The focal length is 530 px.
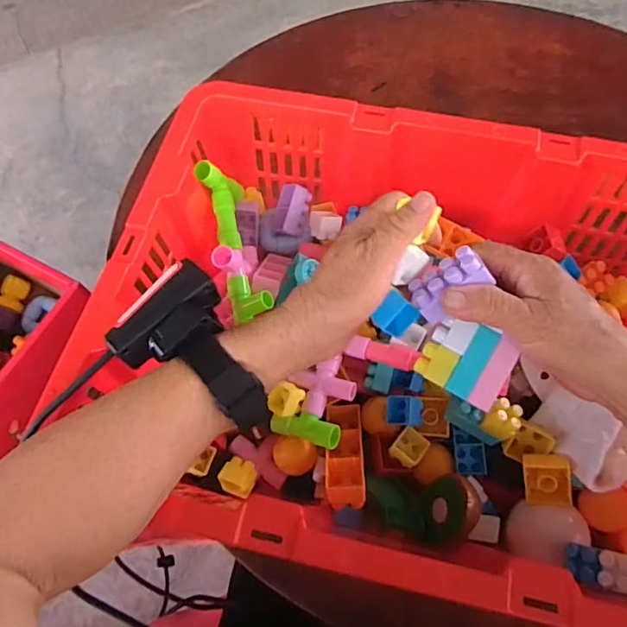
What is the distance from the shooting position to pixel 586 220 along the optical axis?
1.544ft

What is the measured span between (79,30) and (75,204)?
609mm

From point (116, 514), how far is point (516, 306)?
242mm

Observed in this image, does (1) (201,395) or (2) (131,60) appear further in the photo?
(2) (131,60)

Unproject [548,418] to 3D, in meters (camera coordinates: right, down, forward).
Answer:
(0.189, 0.084, 0.423)

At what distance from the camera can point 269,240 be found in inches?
20.20

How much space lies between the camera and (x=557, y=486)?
1.277ft

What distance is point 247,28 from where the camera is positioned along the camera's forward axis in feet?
4.84

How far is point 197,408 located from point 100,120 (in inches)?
49.85

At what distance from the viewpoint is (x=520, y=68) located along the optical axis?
68.2cm

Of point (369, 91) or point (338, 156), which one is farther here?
point (369, 91)

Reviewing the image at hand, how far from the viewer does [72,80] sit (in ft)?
4.50

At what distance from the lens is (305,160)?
490mm

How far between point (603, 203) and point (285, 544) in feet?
1.25

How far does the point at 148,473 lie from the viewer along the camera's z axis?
0.886 feet

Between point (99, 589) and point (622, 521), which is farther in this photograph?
point (99, 589)

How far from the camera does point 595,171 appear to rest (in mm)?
430

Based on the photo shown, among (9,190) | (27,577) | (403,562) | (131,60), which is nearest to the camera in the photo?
(27,577)

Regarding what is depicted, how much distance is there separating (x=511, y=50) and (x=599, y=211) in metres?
0.36

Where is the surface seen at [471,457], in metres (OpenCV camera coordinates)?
(0.131, 0.119, 0.436)

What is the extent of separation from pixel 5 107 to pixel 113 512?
143.9 centimetres

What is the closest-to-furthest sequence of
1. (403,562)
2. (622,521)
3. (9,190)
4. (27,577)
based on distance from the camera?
(27,577) → (403,562) → (622,521) → (9,190)

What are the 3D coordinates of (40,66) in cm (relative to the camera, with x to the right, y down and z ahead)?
(-72.1, -65.1, 138.7)
